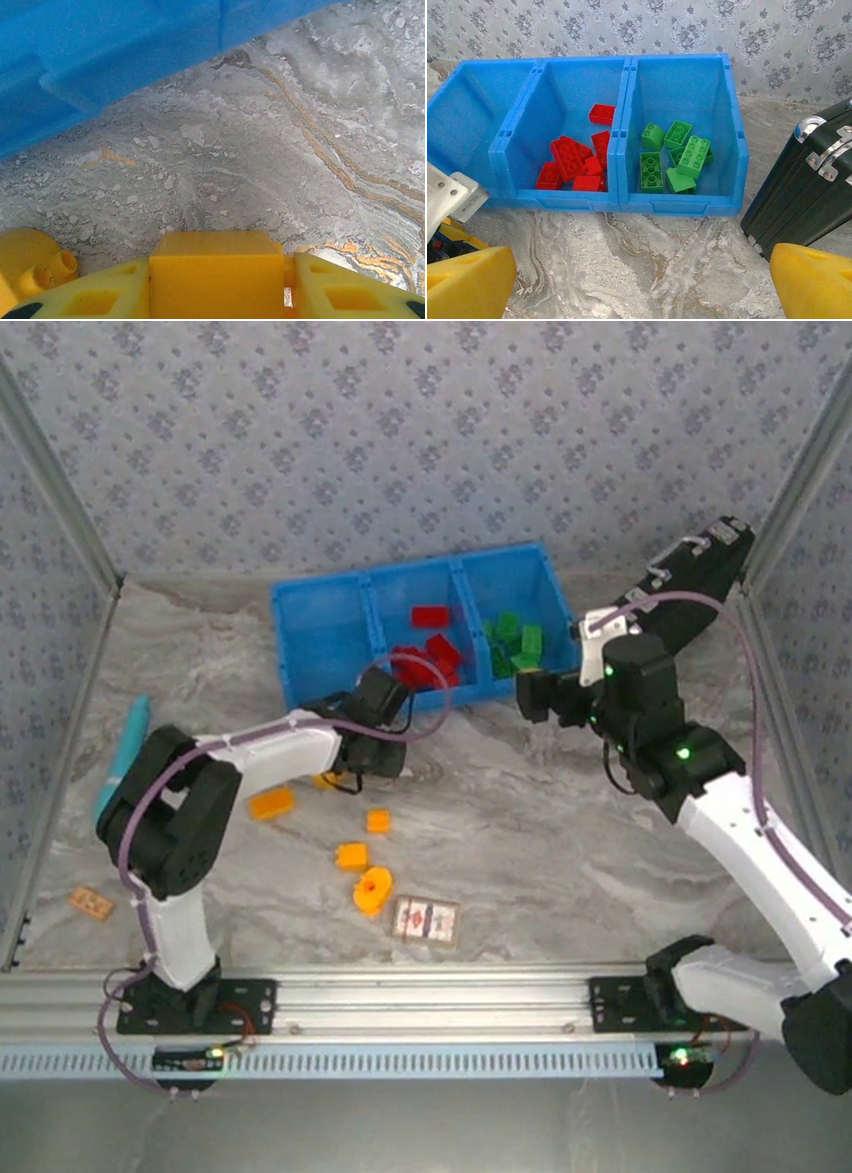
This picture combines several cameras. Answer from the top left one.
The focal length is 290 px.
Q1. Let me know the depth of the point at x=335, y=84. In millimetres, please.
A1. about 114 mm

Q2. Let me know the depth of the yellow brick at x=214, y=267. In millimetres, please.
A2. about 83 mm

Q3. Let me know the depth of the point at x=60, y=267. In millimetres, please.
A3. about 100 mm

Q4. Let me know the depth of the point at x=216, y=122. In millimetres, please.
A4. about 115 mm

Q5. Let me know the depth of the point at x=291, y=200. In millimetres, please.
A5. about 114 mm

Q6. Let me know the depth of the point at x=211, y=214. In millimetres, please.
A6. about 114 mm

